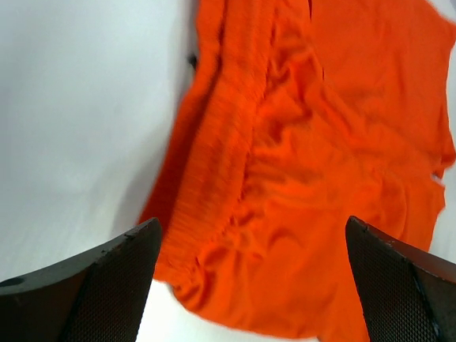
1. How far ahead of the fingertips is the orange cloth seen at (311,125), measured along the gripper's pointing direction, in cm? Format: JSON
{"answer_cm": 15.5}
2. Is the orange cloth sitting left or right of the fingertips? Format: JSON
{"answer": "right"}
